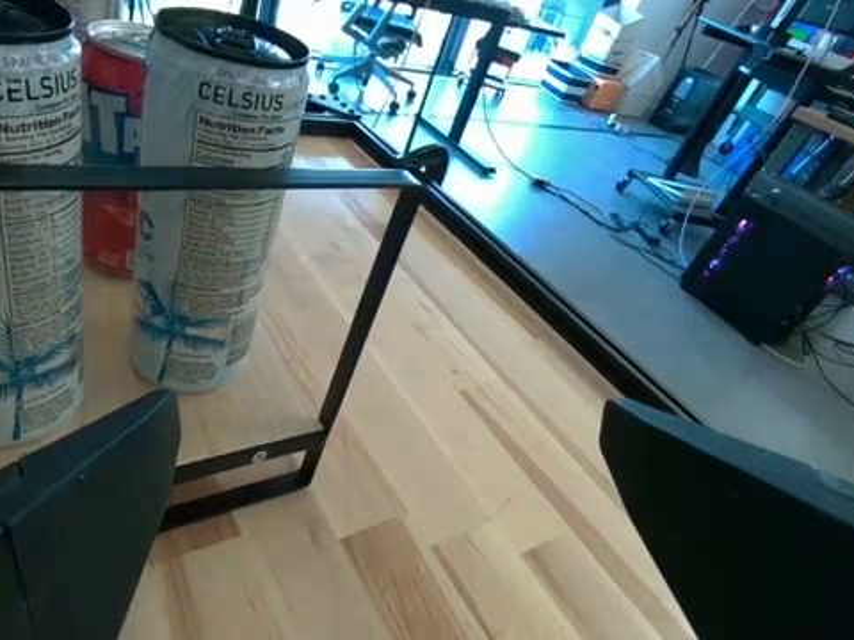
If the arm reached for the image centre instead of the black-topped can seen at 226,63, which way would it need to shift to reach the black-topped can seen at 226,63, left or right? left
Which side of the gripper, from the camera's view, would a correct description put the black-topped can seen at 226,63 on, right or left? left
